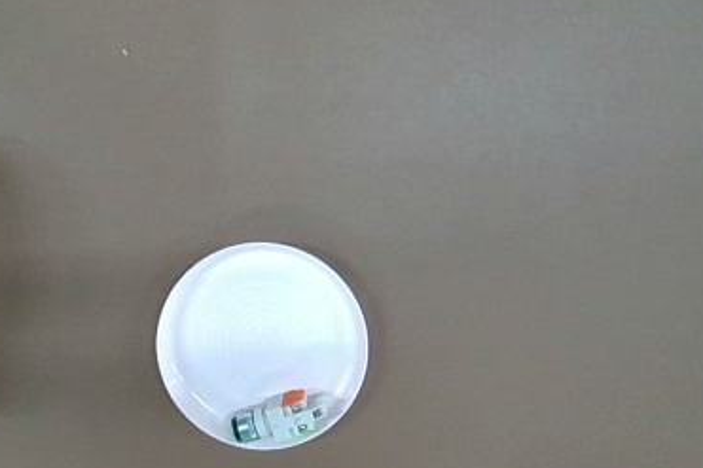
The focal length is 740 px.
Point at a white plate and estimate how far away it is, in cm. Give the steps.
Pixel: (258, 321)
Endpoints: (158, 345), (366, 345)
Size in pixels = 366 - 158 = 208 px
True size ≈ 18.3 cm
Depth = focal length * true size / size in pixels = 740 * 18.3 / 208 = 65.1 cm
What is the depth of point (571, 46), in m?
0.610
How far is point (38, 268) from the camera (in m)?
0.659
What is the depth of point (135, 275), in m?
0.655
